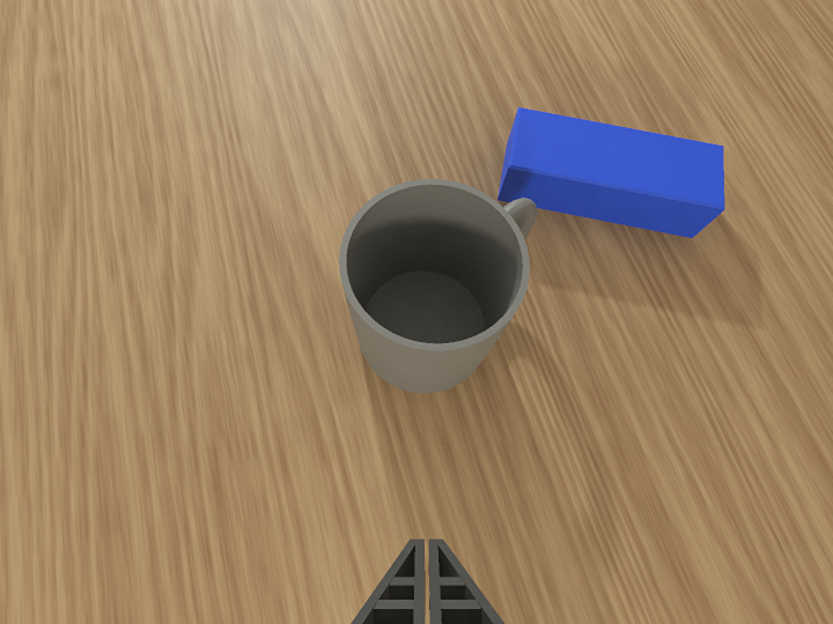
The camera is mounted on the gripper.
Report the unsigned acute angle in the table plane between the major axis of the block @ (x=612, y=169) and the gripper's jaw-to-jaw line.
12 degrees
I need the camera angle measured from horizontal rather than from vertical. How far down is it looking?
69 degrees
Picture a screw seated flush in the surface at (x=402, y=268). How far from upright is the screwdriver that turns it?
87 degrees
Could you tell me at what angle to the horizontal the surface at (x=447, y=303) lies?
0 degrees
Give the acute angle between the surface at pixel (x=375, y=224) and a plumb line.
0 degrees
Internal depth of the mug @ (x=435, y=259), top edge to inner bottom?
8.3cm
